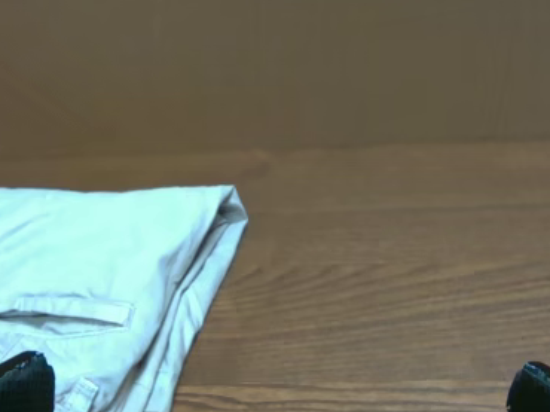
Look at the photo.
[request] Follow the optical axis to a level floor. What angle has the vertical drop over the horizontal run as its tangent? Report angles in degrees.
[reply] 30
